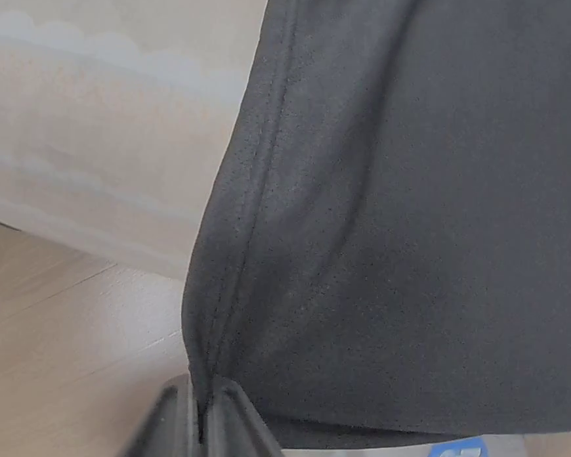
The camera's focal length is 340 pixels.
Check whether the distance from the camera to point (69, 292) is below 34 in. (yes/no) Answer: Yes.
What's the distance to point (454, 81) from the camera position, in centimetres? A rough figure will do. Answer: 17 cm.
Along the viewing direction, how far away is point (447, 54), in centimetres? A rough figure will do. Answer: 17 cm.
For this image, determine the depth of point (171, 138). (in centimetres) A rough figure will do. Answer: 14 cm.
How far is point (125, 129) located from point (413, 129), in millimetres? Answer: 137 mm.
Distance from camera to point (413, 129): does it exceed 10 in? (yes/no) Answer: No.
